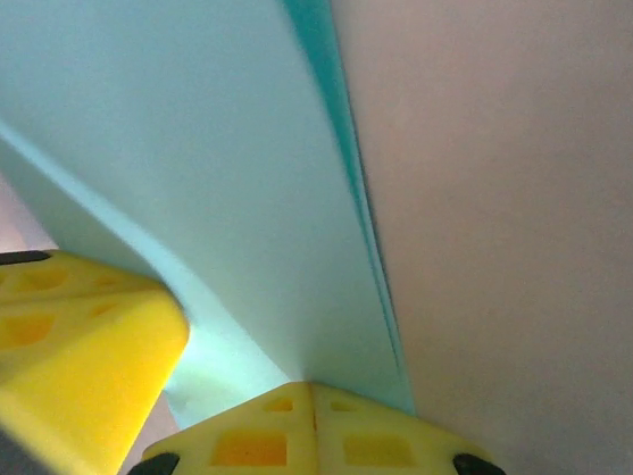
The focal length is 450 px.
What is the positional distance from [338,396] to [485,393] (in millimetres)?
29

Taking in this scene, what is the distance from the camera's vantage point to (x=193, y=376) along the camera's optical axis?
12.7cm

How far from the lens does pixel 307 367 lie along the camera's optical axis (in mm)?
89

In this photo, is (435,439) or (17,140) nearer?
(435,439)

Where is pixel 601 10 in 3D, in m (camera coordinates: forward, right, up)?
(0.036, 0.023, 0.018)

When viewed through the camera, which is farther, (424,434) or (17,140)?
(17,140)

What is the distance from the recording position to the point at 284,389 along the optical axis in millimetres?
85

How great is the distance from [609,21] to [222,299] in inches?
3.12

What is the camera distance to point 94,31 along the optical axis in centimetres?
7.4

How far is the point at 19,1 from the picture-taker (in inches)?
3.25

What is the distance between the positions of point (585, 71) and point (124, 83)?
69 mm

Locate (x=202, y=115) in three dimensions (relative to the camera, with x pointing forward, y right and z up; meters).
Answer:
(0.069, -0.018, 0.019)

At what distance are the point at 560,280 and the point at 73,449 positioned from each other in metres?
0.09

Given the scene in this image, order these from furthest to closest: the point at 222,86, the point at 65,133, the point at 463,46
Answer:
1. the point at 65,133
2. the point at 222,86
3. the point at 463,46

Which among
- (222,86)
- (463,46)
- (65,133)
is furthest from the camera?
(65,133)

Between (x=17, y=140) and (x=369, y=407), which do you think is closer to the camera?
(x=369, y=407)

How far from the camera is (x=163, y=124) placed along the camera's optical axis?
0.08 metres

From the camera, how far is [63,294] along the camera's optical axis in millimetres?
98

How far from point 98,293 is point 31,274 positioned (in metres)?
0.02

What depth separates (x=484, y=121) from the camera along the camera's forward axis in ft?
0.15

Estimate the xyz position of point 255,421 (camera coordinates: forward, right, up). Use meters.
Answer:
(0.072, -0.010, -0.030)

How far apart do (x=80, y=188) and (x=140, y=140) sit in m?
0.04

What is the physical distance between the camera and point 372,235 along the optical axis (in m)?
0.06
